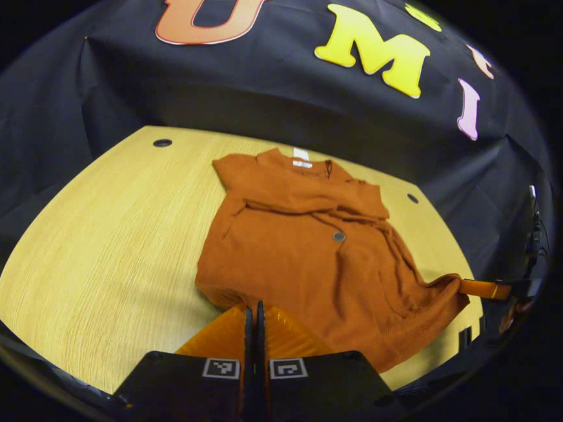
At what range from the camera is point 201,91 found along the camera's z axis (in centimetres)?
45.5

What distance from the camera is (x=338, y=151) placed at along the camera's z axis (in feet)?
2.088

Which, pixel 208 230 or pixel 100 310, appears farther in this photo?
pixel 208 230

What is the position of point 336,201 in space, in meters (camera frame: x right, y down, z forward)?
(0.109, -0.022, 0.400)

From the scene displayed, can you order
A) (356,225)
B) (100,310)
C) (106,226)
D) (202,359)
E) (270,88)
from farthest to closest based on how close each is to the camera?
1. (270,88)
2. (356,225)
3. (106,226)
4. (100,310)
5. (202,359)

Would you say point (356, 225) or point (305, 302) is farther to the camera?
point (356, 225)

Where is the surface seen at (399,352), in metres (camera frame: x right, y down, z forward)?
(0.167, 0.206, 0.175)

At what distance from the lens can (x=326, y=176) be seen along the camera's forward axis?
20.04 inches

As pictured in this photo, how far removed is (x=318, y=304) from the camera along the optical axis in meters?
0.234

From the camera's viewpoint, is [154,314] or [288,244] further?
[288,244]

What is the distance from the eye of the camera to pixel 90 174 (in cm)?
30.2

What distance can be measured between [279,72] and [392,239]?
1.725ft

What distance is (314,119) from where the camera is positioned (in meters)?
0.549

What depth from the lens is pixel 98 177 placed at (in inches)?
12.01

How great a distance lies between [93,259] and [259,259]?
23.9cm

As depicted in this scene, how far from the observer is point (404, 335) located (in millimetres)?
198

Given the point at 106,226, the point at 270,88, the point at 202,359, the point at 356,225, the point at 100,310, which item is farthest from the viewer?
the point at 270,88

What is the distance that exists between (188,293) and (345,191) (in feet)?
1.223

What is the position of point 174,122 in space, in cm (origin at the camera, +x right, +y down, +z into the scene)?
(-33.2, -33.0, 54.3)

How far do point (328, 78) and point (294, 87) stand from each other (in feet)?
0.342

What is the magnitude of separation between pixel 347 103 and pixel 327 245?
470 mm

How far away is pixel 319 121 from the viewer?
55.6 centimetres

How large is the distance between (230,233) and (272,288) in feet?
0.350
